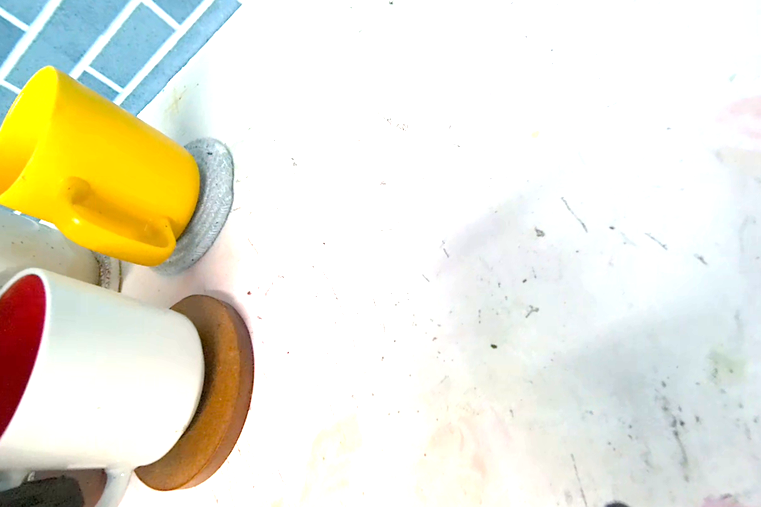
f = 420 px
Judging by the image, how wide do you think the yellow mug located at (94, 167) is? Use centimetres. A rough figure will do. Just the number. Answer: 8
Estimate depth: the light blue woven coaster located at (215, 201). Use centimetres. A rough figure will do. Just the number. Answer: 30
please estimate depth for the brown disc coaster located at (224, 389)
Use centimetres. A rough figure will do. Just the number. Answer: 24
